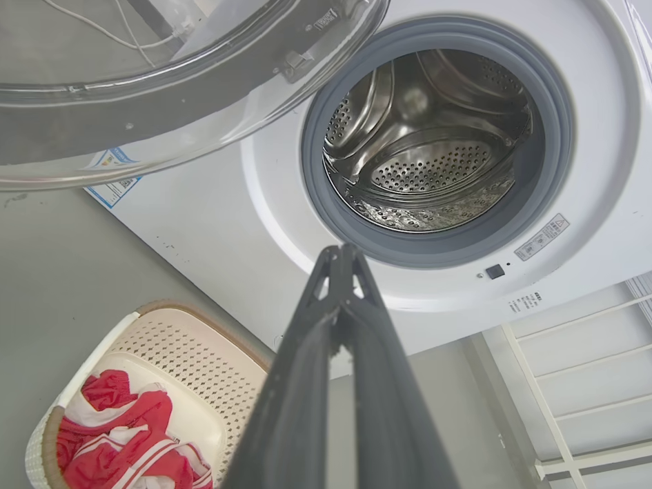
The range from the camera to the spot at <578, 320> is 1.369m.
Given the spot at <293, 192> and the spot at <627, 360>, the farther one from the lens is the spot at <627, 360>.
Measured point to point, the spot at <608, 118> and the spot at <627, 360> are 1.355m apart.
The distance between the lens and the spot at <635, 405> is 1.190m.
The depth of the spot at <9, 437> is 0.387m.
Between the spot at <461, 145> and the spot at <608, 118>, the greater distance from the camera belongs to the spot at <461, 145>.
